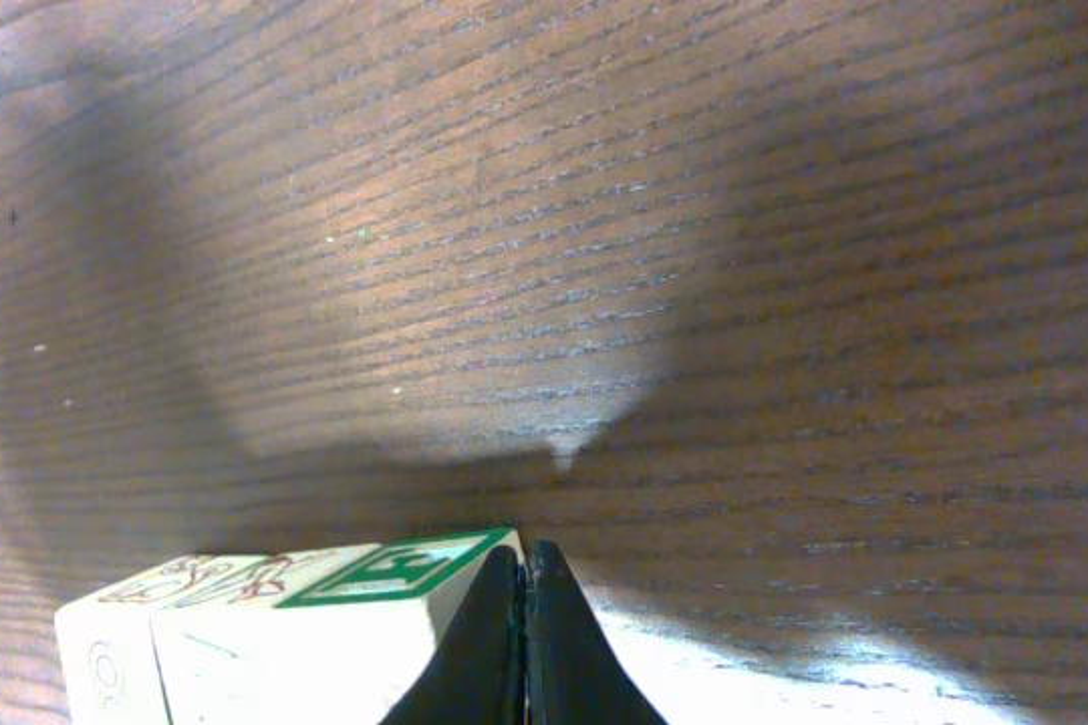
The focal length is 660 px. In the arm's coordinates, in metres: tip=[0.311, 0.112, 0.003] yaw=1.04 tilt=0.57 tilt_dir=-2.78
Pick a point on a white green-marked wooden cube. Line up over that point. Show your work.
White green-marked wooden cube: pixel (313, 657)
Where the gripper would land: (550, 565)
Offset right in the picture ≈ -0.025 m
Offset up in the picture ≈ -0.007 m
Picture right, in the arm's axes = (cos(yaw), sin(yaw)) = (cos(1.04), sin(1.04)) = (0.506, 0.862)
Picture up, in the arm's axes = (-sin(yaw), cos(yaw)) = (-0.862, 0.506)
Move = offset right × picture right + offset up × picture up = -0.025 × (0.506, 0.862) + (-0.007) × (-0.862, 0.506) = (-0.007, -0.025) m
Goal = tip + move = (0.311, 0.112) + (-0.007, -0.025) = (0.304, 0.087) m
Length of the move = √((-0.007)² + (-0.025)²) = 0.026 m
Lined up before moving (within 0.02 m)? 0.026 ≥ 0.02, so no
